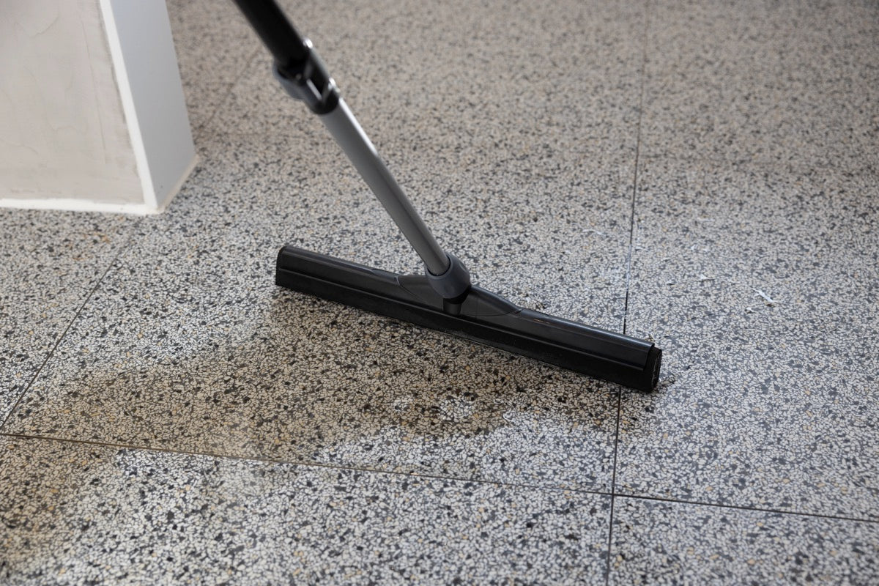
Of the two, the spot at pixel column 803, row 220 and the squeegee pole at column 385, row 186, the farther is the spot at pixel column 803, row 220.
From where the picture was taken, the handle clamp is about 1.3 m away.
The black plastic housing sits 1.5 m from the camera.
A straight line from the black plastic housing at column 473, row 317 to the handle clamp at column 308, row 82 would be 0.4 m long.
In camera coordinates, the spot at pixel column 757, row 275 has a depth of 1.7 m.
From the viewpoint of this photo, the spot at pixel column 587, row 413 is 1.5 m away.
